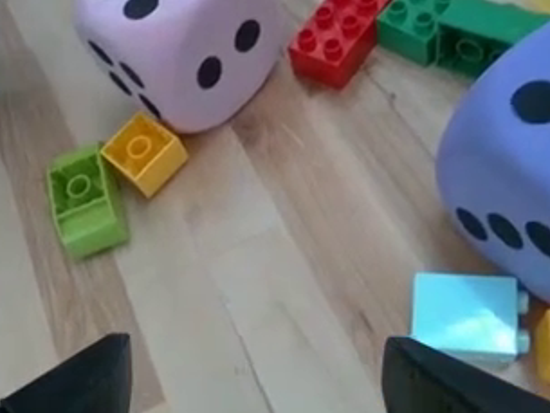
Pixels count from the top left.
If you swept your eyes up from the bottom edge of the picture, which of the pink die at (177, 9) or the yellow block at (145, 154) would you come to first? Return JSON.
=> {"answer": "the yellow block"}
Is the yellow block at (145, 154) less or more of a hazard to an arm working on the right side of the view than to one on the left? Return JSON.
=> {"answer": "less"}
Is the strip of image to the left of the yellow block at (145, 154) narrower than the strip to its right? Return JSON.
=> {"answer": "yes"}
